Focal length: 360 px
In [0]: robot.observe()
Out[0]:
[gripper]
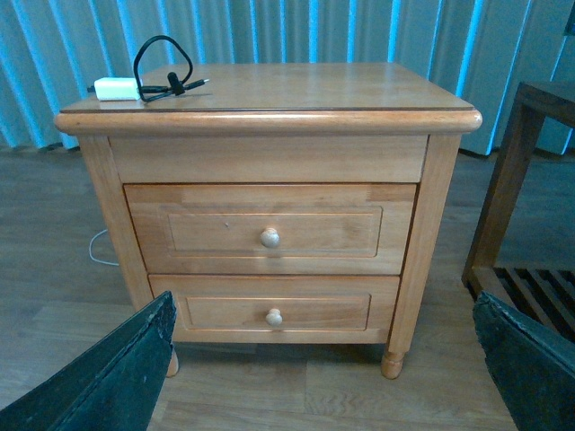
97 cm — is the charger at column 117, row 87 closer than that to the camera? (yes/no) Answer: Yes
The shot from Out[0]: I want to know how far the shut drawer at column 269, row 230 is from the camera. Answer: 47.2 cm
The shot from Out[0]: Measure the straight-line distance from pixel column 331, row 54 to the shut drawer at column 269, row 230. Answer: 118.6 cm
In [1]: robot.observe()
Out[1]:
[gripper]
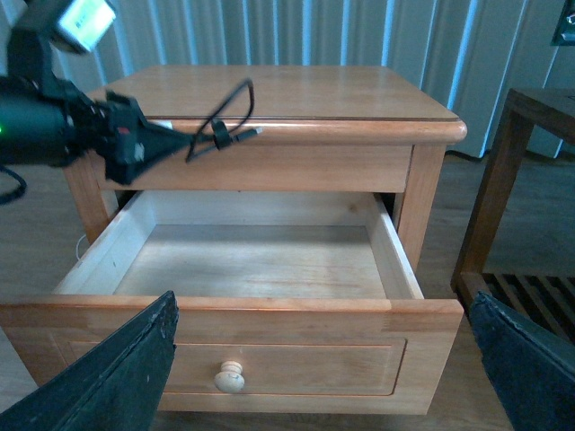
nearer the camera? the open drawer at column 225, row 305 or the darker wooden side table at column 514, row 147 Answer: The open drawer
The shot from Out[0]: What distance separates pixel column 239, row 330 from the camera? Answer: 59.0 cm
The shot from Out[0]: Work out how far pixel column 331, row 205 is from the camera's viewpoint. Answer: 45.9 cm
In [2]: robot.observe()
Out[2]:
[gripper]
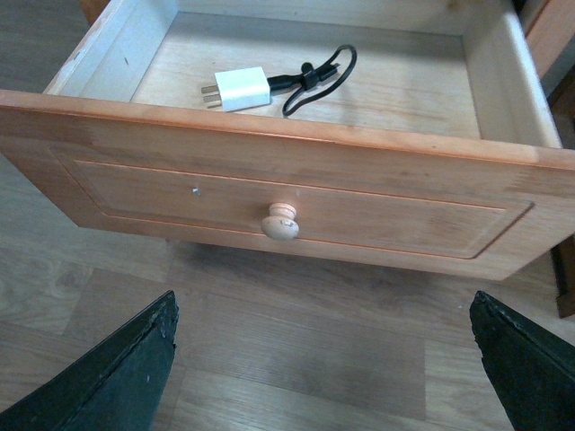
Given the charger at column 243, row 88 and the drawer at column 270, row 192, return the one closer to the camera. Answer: The drawer
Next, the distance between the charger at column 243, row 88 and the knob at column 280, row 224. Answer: 16.0 cm
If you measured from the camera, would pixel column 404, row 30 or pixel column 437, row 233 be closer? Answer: Pixel column 437, row 233
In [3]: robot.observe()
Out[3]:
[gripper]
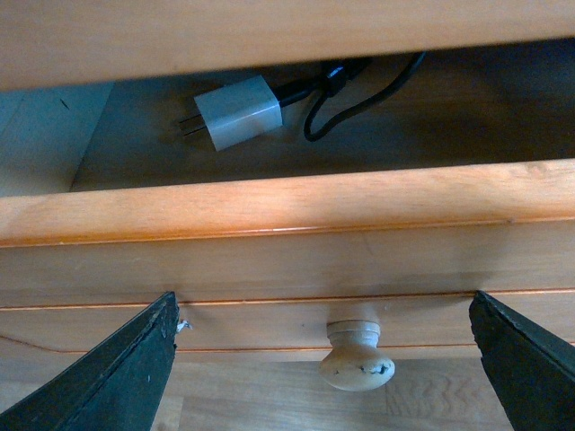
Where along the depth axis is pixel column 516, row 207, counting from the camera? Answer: 6.8 cm
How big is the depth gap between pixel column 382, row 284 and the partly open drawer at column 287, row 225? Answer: 2.2 cm
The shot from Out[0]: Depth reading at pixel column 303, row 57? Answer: 144.5 cm
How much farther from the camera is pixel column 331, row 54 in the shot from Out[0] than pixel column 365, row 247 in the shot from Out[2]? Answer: 115.5 cm
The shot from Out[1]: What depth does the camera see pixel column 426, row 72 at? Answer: 142.5 cm
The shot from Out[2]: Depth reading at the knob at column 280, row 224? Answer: 22.4 cm
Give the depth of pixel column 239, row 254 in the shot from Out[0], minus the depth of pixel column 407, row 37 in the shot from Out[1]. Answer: -83.6 cm
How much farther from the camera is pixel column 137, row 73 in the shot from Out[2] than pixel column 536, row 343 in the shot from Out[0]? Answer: 26.6 cm
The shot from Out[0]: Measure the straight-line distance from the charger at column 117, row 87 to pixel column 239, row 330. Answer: 40.0 cm
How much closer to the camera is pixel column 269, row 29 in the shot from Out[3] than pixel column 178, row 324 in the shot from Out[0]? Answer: 50.2 cm
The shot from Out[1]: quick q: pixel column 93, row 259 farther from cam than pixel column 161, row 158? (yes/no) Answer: Yes
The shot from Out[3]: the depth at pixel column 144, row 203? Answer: 7.5 cm
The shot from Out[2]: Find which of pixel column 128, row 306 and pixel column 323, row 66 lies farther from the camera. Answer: Pixel column 128, row 306
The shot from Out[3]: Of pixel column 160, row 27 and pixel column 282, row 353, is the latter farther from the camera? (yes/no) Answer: Yes
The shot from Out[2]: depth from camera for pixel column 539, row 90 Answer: 25.6 cm
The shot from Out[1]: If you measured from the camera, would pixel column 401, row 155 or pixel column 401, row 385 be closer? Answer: Pixel column 401, row 385
